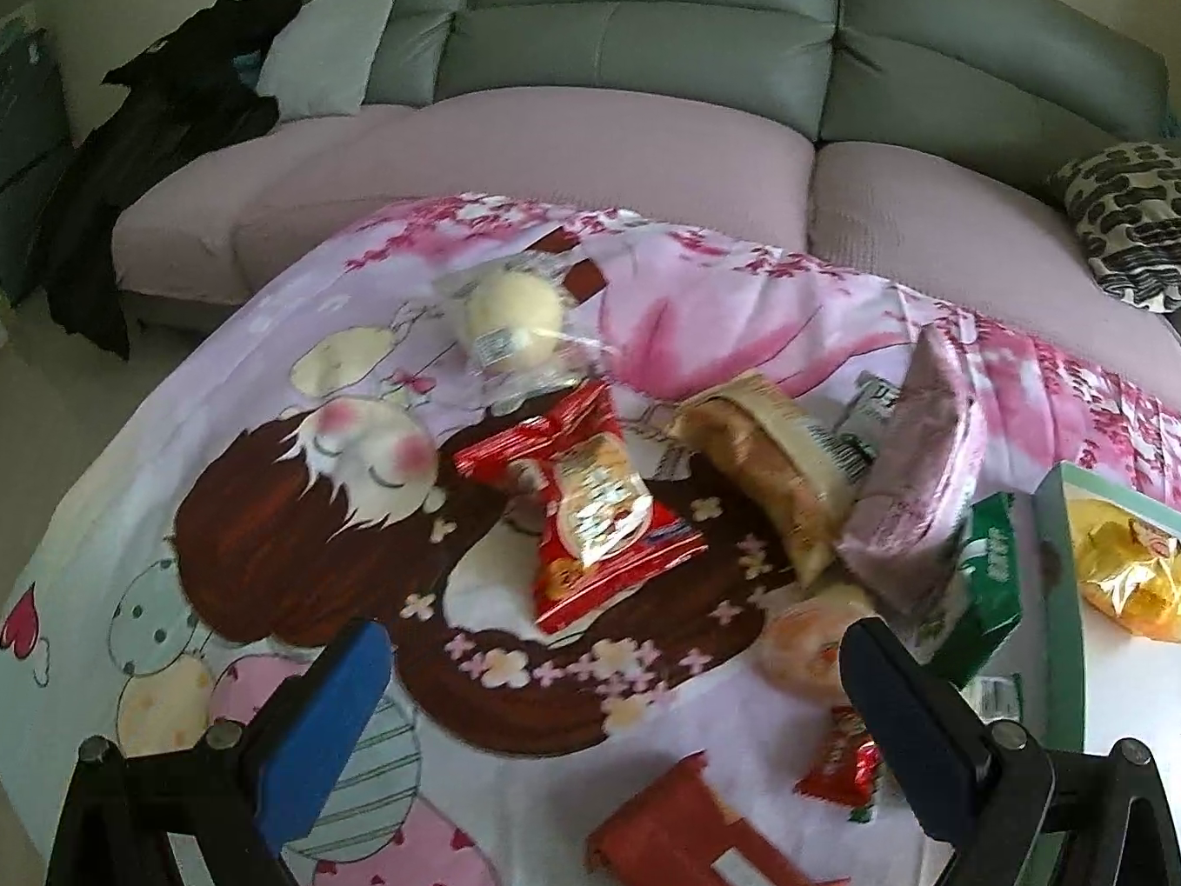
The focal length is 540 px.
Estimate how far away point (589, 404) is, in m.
0.22
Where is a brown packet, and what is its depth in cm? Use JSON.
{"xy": [768, 464], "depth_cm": 20.6}
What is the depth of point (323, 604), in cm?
19.3
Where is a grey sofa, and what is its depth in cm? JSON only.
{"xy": [648, 29], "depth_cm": 71.9}
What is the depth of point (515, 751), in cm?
16.4
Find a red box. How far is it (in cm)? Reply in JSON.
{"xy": [708, 870], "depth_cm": 12.2}
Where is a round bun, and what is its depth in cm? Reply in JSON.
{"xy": [515, 315], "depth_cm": 24.4}
